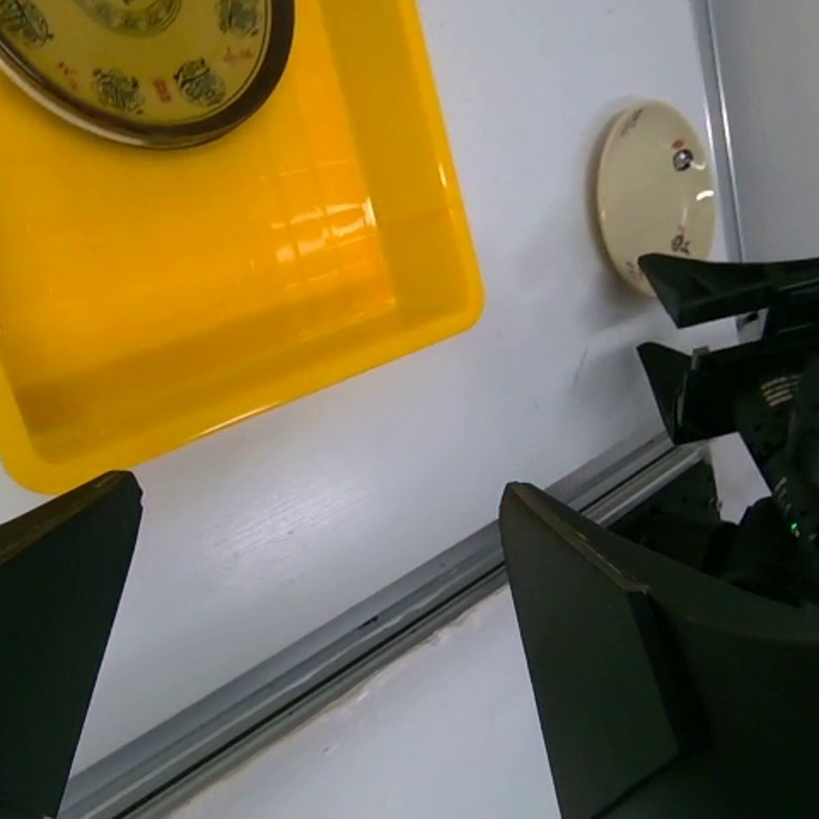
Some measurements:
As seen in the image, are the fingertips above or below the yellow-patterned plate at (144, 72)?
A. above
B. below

B.

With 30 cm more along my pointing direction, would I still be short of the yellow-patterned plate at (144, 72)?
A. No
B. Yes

A.

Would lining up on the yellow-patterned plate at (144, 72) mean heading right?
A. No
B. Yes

A.

